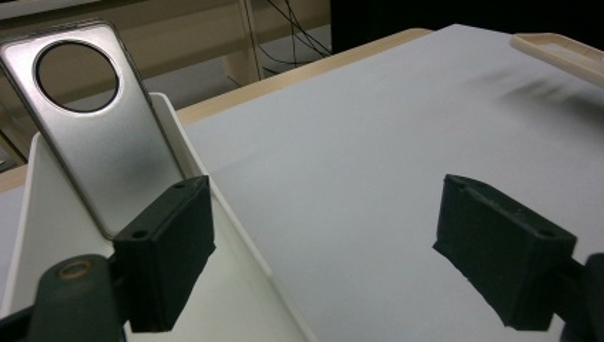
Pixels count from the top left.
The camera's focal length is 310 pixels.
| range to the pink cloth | Not found. |
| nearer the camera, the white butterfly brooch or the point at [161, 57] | Not in the image. |
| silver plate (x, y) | [107, 134] |
